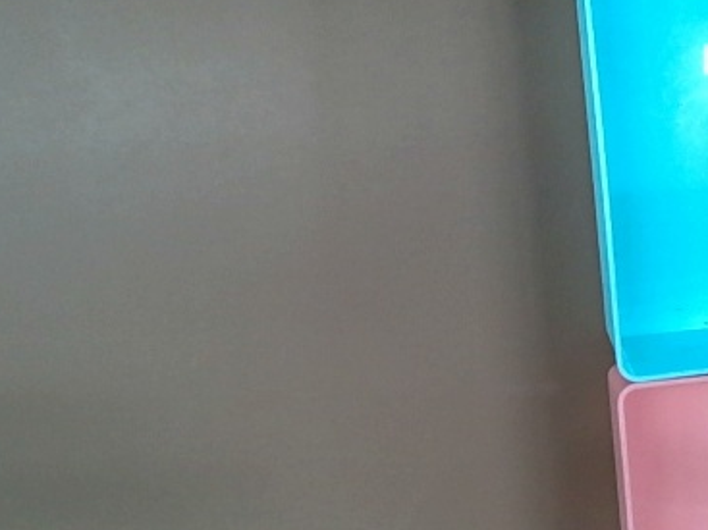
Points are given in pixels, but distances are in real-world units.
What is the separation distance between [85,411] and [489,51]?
0.457 metres

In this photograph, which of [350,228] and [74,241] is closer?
[350,228]

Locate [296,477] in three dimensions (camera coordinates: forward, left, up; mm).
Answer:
(652, 48, -183)

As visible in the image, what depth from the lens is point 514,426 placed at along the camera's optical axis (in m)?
0.615

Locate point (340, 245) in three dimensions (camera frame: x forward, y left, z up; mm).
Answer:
(625, 9, 16)

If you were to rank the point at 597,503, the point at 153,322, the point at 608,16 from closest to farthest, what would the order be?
the point at 608,16, the point at 597,503, the point at 153,322

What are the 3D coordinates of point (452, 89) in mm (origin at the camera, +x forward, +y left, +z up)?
(598, -80, 141)

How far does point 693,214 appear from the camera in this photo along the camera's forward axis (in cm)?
57.6

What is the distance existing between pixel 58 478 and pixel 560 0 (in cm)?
58.7

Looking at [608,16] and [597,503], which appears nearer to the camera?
[608,16]

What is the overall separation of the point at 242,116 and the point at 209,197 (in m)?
0.072

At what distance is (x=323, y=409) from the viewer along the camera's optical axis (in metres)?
0.641

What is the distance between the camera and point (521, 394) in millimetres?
612

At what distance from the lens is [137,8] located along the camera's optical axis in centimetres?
63.4

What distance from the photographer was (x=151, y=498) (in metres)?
0.676

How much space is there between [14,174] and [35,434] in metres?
0.224

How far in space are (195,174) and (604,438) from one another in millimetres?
406

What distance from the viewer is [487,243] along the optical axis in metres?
0.605

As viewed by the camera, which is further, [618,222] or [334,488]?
[334,488]

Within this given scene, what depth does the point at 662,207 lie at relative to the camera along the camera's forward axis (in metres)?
0.579

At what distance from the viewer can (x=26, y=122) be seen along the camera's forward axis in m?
0.660

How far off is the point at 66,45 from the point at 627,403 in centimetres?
54.7

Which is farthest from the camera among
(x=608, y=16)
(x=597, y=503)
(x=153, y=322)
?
(x=153, y=322)
